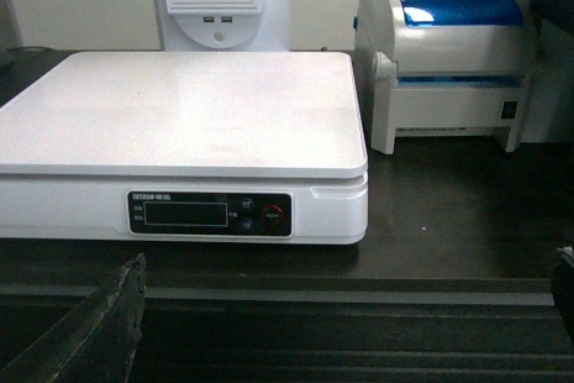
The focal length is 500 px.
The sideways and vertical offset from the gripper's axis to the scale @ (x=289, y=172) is 1.8cm left and 13.0cm down.
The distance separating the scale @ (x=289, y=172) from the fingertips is 28.6cm.
